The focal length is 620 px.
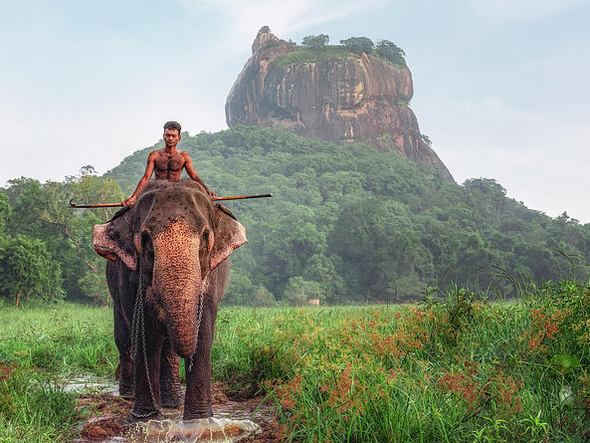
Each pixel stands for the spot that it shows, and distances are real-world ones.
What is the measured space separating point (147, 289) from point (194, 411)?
1.37 metres

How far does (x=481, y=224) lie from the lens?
2980 inches

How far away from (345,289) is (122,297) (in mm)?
51455

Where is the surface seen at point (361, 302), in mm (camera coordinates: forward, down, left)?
(48960, 6345, -5267)

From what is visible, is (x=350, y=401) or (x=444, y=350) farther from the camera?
(x=444, y=350)

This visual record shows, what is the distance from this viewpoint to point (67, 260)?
42105 mm

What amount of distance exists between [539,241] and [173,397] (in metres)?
57.4

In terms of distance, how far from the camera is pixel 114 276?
7.99 meters

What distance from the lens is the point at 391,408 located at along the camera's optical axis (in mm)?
4642

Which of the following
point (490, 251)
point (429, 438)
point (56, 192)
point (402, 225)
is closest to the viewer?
point (429, 438)

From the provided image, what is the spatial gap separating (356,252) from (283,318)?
4835 centimetres

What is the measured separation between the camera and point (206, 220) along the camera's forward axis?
6.19 m

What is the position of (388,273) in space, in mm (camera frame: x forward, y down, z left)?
(55636, 4646, -8409)

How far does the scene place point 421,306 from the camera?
984 cm

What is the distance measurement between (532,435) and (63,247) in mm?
41621

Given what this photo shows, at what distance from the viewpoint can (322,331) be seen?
30.1ft

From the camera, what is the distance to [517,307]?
25.2 ft

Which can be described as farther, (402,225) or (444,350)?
(402,225)

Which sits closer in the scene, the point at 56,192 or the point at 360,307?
the point at 360,307

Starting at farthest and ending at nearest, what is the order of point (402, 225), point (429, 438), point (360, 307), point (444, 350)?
point (402, 225) > point (360, 307) > point (444, 350) > point (429, 438)

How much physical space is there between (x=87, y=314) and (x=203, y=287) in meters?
17.3

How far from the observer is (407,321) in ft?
27.3

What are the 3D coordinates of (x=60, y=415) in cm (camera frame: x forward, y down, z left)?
(668, 203, 245)
